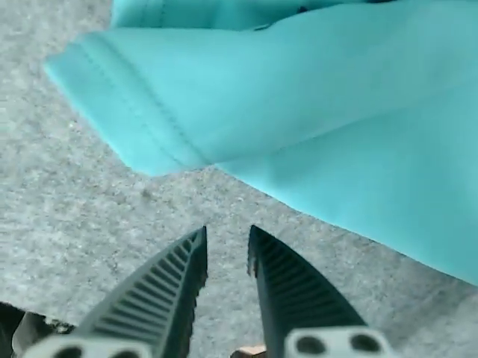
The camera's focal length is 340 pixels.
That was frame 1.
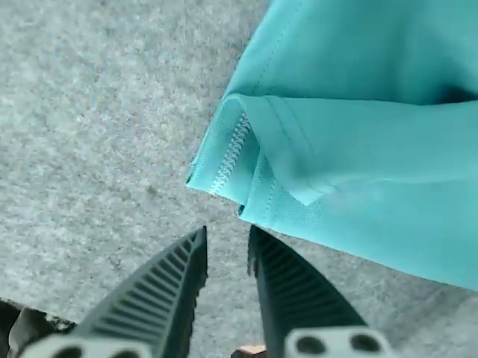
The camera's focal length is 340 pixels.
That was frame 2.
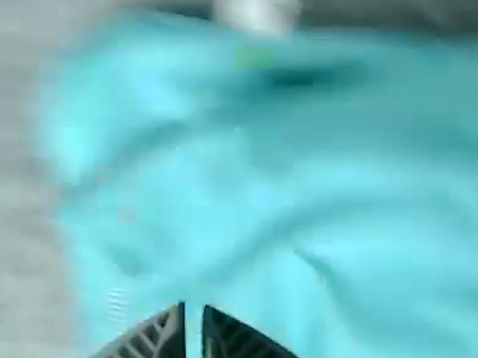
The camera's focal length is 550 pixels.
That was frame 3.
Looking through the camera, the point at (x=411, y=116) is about 188 mm away.
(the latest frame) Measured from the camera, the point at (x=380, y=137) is 190 mm away.
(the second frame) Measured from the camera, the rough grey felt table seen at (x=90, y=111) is 140 mm away.
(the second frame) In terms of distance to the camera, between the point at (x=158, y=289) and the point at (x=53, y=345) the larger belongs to the point at (x=158, y=289).
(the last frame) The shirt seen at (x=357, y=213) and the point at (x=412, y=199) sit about 19 mm from each other.
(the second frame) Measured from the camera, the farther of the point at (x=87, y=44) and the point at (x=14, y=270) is the point at (x=14, y=270).
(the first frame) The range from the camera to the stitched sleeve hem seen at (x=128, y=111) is 85 mm.
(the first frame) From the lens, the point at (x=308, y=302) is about 89 mm away.
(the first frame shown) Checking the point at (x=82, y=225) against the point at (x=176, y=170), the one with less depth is the point at (x=176, y=170).
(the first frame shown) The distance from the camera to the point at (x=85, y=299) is 196 mm.
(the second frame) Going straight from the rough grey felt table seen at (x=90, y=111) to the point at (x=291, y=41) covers 86 mm.
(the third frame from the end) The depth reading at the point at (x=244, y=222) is 178 mm.
